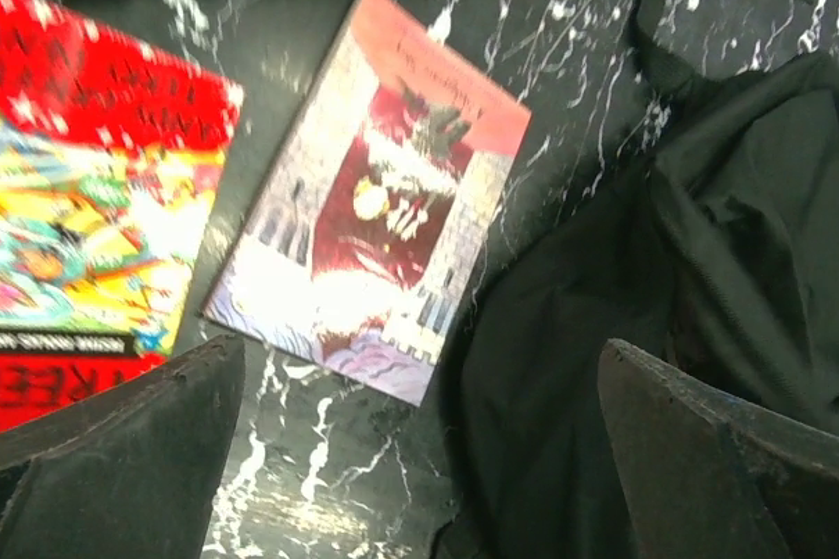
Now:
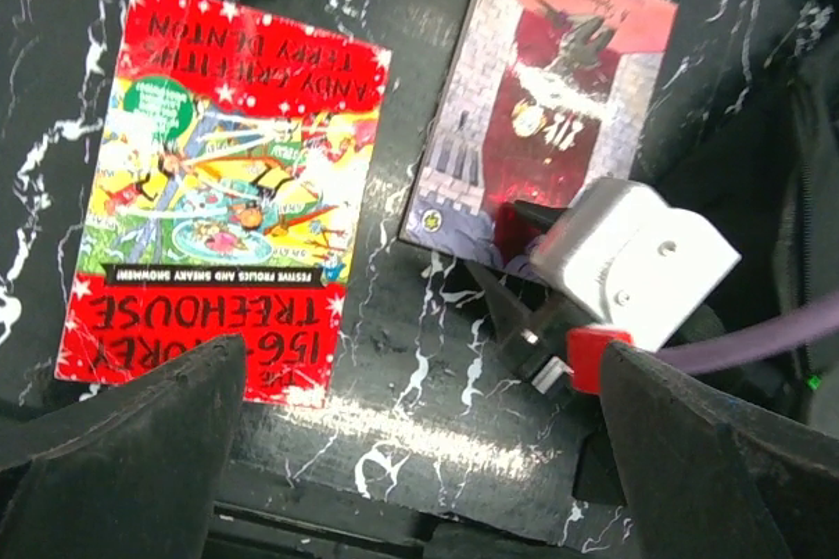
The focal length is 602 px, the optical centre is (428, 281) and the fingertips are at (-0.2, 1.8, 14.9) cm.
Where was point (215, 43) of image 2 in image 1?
[18, 48]
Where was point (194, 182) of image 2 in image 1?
out of view
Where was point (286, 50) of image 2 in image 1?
[115, 70]
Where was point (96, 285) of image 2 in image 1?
out of view
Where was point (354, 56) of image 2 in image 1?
[200, 88]
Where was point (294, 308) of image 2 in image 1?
[96, 384]
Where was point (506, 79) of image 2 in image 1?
[352, 153]
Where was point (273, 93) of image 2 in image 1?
[92, 118]
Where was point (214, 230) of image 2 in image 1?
out of view
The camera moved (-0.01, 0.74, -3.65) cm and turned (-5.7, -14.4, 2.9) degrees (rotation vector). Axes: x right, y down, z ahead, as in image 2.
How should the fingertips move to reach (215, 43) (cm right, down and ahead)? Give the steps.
Same point in image 1: (18, 48)
Lens distortion: small, but the shift is too small to rely on once the turn is undone
Depth ≈ 29.9 cm
Right of the camera = (x − centre x) × depth / focal length = (215 − 428) × 29.9 / 602 = -10.6 cm
Down from the camera = (y − centre y) × depth / focal length = (43 − 281) × 29.9 / 602 = -11.8 cm
Offset = (right, down, depth) − fingertips = (-10.6, -11.8, 29.9) − (-0.2, 1.8, 14.9) = (-10.4, -13.6, 15.0) cm
Would the fingertips close on that exact spot? no
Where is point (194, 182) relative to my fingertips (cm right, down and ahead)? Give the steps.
Same point in image 1: out of view, so can't triangulate
Depth ≈ 30.0 cm
Right of the camera = (x − centre x) × depth / focal length = (194 − 428) × 30.0 / 602 = -11.7 cm
Down from the camera = (y − centre y) × depth / focal length = (182 − 281) × 30.0 / 602 = -4.9 cm
Offset = (right, down, depth) − fingertips = (-11.7, -4.9, 30.0) − (-0.2, 1.8, 14.9) = (-11.5, -6.7, 15.1) cm
Would the fingertips close on that exact spot? no
